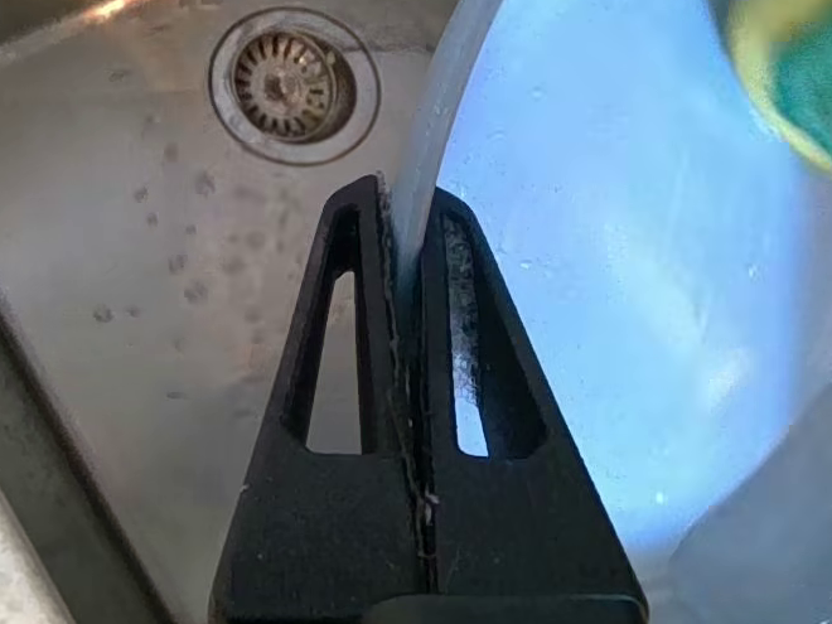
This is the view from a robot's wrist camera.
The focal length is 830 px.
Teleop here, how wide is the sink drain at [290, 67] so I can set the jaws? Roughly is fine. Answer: Approximately 11 cm
